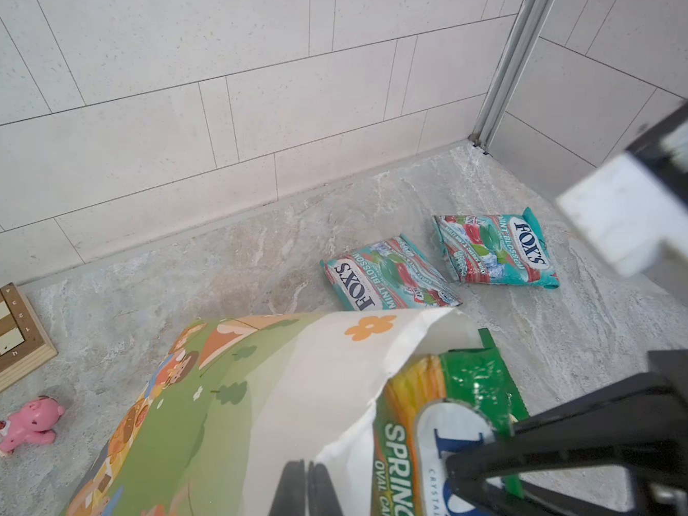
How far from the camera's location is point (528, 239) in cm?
53.9

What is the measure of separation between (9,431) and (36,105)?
0.331 metres

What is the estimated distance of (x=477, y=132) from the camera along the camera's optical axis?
796 millimetres

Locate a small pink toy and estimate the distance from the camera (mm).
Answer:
(29, 426), 304 mm

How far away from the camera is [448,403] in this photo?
155 millimetres

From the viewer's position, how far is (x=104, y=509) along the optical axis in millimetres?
173

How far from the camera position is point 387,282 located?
0.458 m

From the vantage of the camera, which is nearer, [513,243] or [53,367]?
[53,367]

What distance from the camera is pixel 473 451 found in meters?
0.147

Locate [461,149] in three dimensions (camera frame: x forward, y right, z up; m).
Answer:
(0.742, 0.229, 0.199)

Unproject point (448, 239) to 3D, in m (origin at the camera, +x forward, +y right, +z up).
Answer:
(0.524, 0.147, 0.021)

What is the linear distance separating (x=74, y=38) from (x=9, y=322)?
0.317 m

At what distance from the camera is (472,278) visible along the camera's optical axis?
491 mm

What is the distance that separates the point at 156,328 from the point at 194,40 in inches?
13.27

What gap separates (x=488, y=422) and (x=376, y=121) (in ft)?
1.879

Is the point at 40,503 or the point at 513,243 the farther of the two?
the point at 513,243

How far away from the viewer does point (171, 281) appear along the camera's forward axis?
46.7 centimetres

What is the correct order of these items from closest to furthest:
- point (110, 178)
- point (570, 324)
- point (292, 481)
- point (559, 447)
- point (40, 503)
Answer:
point (292, 481) → point (559, 447) → point (40, 503) → point (110, 178) → point (570, 324)
